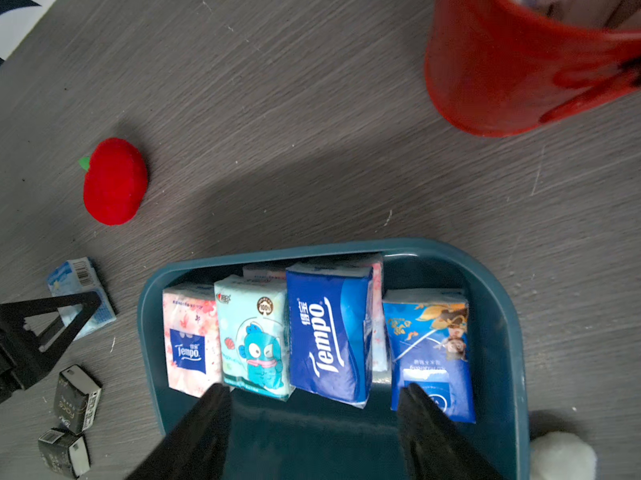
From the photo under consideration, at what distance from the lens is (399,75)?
0.182 metres

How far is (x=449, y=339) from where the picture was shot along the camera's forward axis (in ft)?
0.522

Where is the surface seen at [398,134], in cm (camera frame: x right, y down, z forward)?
(5.5, -6.9, 18.7)

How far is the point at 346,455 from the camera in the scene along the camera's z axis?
0.208 metres

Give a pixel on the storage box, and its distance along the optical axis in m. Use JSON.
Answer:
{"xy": [502, 333], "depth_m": 0.127}

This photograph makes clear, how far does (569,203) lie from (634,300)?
6.4 cm

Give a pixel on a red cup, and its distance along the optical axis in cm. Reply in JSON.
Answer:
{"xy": [532, 75], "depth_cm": 9.1}

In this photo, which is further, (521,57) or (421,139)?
(421,139)

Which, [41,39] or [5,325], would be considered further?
[41,39]

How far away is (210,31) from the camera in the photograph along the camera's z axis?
22.7 centimetres

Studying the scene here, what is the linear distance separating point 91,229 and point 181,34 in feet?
0.741

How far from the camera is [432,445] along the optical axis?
6.8 centimetres

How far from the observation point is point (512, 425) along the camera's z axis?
12.9 cm

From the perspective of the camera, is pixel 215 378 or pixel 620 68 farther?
pixel 215 378

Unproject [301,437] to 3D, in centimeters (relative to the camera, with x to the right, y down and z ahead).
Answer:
(-1.6, 15.6, 22.8)

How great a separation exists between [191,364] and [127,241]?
0.175m

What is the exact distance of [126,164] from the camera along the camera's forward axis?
0.778ft

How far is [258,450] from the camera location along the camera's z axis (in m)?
0.223

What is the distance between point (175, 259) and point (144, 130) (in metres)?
0.122
